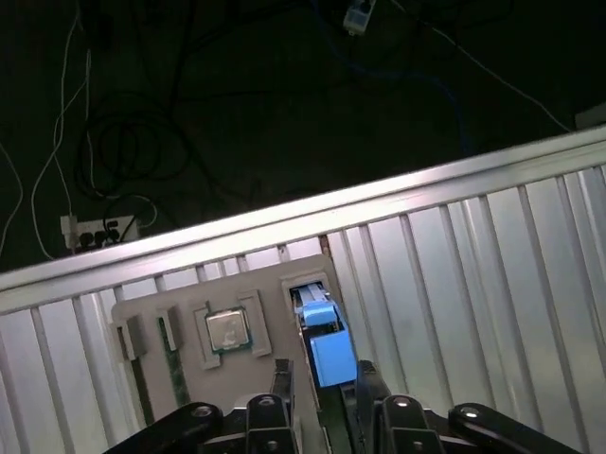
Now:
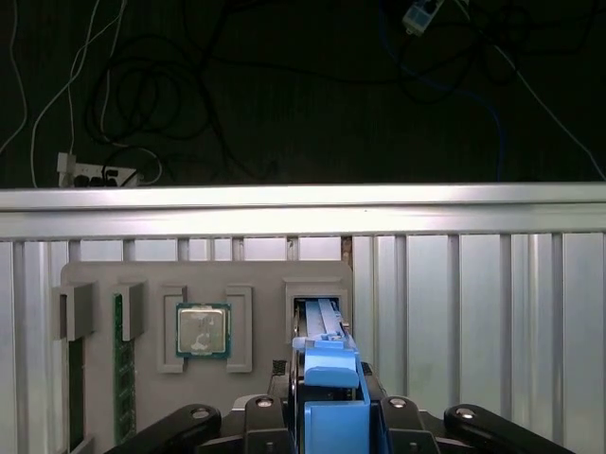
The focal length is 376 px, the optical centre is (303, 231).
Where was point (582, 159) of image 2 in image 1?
[536, 112]
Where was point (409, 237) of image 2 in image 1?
[370, 225]
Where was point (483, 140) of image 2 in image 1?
[442, 115]
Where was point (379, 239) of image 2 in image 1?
[347, 232]
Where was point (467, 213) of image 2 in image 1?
[410, 195]
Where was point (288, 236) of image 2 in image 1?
[278, 245]
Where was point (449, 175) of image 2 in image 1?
[419, 154]
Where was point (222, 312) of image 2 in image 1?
[240, 312]
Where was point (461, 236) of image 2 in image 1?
[409, 215]
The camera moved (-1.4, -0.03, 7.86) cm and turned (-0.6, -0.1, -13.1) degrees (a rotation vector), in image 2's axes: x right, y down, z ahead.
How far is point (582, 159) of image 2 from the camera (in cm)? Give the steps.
Match in image 1: (536, 112)
Lens distortion: small
Without the rotation = (536, 112) rotated by (0.6, 0.1, 13.1) degrees = (559, 164)
Shift in x = 559 - 582 = -23 px
Pixels from centre = 559 - 303 = 256 px
Depth = (focal length × move right - pixels from centre × move ahead) / shift = (376 × (-1.4) - 256 × 7.86) / (-23) = (-526.4 - 2012.16) / (-23) = -2538.56 / (-23) = 110.4 cm
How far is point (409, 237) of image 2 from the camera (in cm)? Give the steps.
Match in image 1: (370, 225)
Lens distortion: small
Without the rotation = (370, 225) rotated by (0.6, 0.1, 13.1) degrees = (371, 237)
Shift in x = 371 - 409 = -38 px
Pixels from centre = 371 - 303 = 68 px
Depth = (focal length × move right - pixels from centre × move ahead) / shift = (376 × (-1.4) - 68 × 7.86) / (-38) = (-526.4 - 534.48) / (-38) = -1060.88 / (-38) = 27.9 cm
